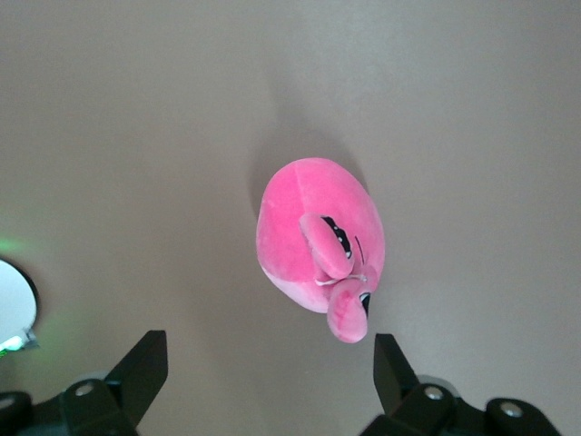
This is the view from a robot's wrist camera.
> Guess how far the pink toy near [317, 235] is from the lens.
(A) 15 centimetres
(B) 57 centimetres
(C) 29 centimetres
C
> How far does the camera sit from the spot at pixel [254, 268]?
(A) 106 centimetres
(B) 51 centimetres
B
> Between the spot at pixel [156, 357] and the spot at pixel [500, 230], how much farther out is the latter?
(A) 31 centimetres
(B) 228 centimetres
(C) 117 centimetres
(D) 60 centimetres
A
